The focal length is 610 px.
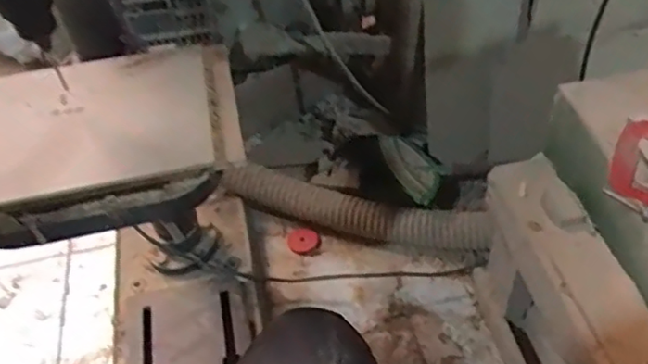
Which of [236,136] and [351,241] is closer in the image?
[236,136]

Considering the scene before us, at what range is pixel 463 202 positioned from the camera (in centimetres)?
126.0

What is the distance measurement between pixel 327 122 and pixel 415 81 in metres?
0.268

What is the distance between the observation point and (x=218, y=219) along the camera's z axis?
124.1 centimetres

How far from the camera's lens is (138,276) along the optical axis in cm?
112.2

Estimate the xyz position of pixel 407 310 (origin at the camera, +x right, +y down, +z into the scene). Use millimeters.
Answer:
(149, 230, 1081)

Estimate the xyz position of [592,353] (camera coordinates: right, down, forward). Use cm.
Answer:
(28.7, 18.3, 63.1)

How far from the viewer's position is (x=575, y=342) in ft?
2.179

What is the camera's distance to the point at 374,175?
3.992 ft

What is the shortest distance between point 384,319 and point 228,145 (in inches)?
21.86

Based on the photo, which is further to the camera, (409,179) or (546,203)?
(409,179)

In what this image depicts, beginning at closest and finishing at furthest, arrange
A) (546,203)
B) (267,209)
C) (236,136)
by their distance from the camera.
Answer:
(236,136), (546,203), (267,209)

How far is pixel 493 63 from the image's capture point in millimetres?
1162

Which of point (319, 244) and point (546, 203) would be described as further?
point (319, 244)

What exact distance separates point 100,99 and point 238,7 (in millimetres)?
564

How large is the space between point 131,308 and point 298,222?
13.67 inches

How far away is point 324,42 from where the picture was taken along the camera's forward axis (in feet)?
4.023

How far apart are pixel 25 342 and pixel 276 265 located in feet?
1.549

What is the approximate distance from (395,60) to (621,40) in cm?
43.8

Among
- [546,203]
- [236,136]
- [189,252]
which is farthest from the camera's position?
[189,252]

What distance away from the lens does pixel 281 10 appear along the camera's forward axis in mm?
1236

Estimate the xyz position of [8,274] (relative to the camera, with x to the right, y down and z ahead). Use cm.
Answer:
(-59.9, 17.8, 120.6)

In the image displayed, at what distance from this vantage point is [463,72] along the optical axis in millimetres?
1203
